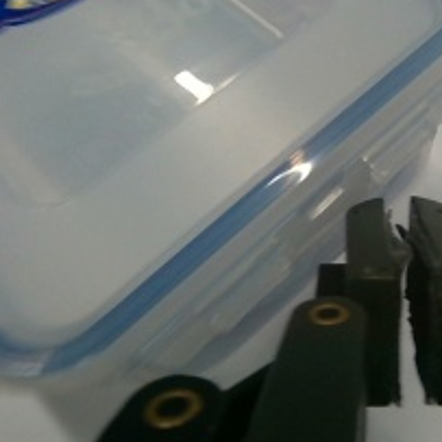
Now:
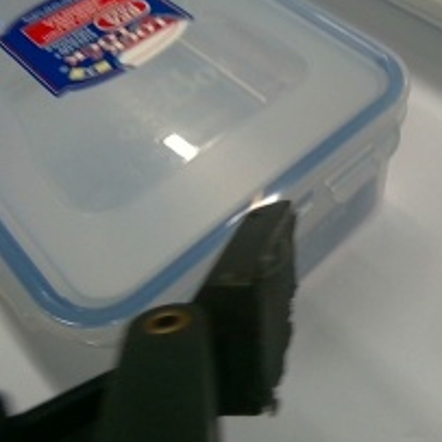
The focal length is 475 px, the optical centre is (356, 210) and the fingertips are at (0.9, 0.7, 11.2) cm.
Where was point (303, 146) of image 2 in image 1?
[333, 104]
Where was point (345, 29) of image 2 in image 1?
out of view
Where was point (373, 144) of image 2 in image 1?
[427, 101]
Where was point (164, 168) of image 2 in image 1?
[142, 135]
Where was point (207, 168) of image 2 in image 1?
[202, 135]
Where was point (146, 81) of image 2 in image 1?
[115, 11]
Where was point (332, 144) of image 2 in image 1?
[372, 102]
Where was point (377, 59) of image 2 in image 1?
out of view
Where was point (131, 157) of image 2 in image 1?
[97, 121]
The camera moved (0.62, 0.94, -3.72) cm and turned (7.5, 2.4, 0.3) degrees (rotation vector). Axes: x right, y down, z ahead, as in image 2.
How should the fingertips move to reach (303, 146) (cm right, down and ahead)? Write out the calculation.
Same point in image 1: (333, 104)
Lens distortion: small
Without the rotation = (333, 104) rotated by (-7.5, -2.4, -0.3) degrees = (313, 168)
Disparity in y = 168 - 146 = 22 px
Pixels from centre = 168 - 210 = -42 px
Depth = (focal length * move down - pixels from centre * move ahead) / disparity = (475 * 0.94 - (-42) * (-3.72)) / 22 = (446.5 - 156.24) / 22 = 290.26 / 22 = 13.2 cm
Right of the camera = (x - centre x) * depth / focal length = (303 - 356) * 13.2 / 475 = -1.5 cm
Down from the camera = (y - centre y) * depth / focal length = (146 - 210) * 13.2 / 475 = -1.8 cm
From the fingertips = (right, down, depth) - fingertips = (-1.5, -1.8, 13.2) - (0.9, 0.7, 11.2) = (-2.4, -2.5, 2.0) cm
Is that point where the fingertips would close? no
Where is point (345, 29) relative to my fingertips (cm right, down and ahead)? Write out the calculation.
Same point in image 1: out of view, so can't triangulate
Estimated depth ~ 15.9 cm
Right of the camera = (x - centre x) * depth / focal length = (345 - 356) * 15.9 / 475 = -0.4 cm
Down from the camera = (y - centre y) * depth / focal length = (29 - 210) * 15.9 / 475 = -6.1 cm
From the fingertips = (right, down, depth) - fingertips = (-0.4, -6.1, 15.9) - (0.9, 0.7, 11.2) = (-1.3, -6.8, 4.7) cm
Is that point where the fingertips would close? no
